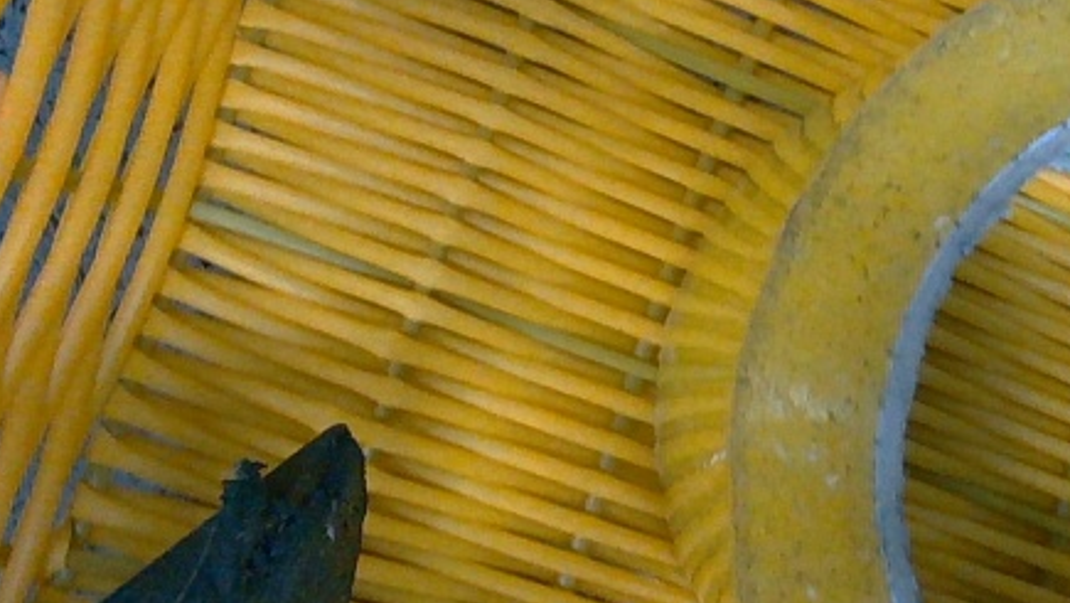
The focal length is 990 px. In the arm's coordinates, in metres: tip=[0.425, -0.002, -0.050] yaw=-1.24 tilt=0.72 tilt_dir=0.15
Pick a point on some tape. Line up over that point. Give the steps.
Tape: at (871, 171)
Spot straight below the gripper: (773, 463)
Offset right in the picture ~ 0.005 m
Offset up in the picture ~ 0.027 m
Picture right, in the arm's axes = (cos(yaw), sin(yaw)) = (cos(-1.24), sin(-1.24)) = (0.325, -0.946)
Picture up, in the arm's axes = (-sin(yaw), cos(yaw)) = (0.946, 0.325)
Move = offset right * picture right + offset up * picture up = 0.005 * (0.325, -0.946) + 0.027 * (0.946, 0.325) = (0.027, 0.004) m
Target = tip + move = (0.425, -0.002) + (0.027, 0.004) = (0.452, 0.002) m
Distance to move = sqrt(0.027**2 + 0.004**2) = 0.027 m
Lined up already (within 0.02 m)? 0.027 >= 0.02, so no
